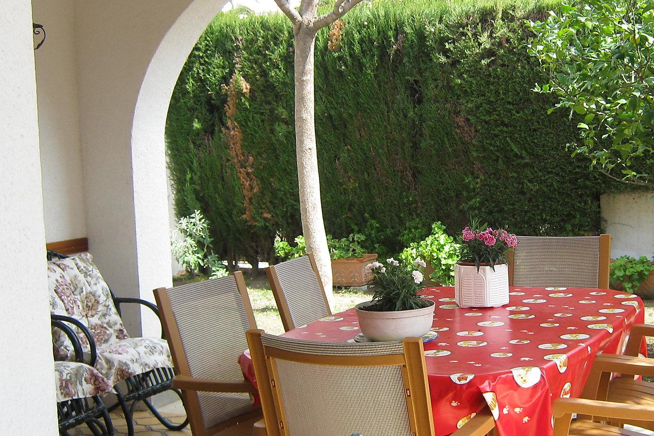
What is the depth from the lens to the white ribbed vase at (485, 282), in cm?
382.6
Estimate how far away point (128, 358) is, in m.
4.43
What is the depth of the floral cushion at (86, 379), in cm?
393.9
